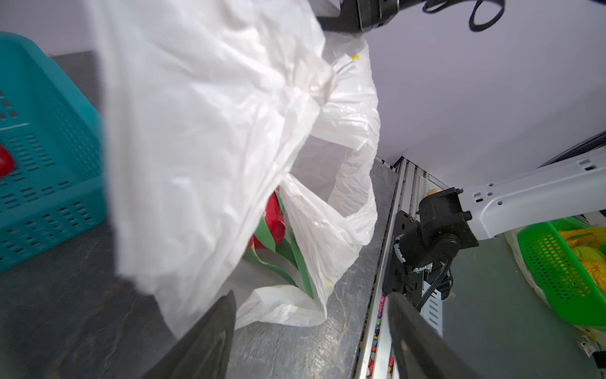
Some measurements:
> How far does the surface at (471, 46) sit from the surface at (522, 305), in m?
Around 0.534 meters.
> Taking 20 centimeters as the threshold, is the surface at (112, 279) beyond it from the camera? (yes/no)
yes
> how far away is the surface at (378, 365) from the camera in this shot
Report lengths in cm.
Somewhere near 29.7 centimeters.
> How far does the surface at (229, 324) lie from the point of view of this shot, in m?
Around 0.084 meters.
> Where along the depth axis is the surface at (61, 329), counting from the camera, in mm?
Roughly 210 millimeters from the viewpoint.
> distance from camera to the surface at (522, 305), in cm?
Roughly 46.2 centimeters from the viewpoint.
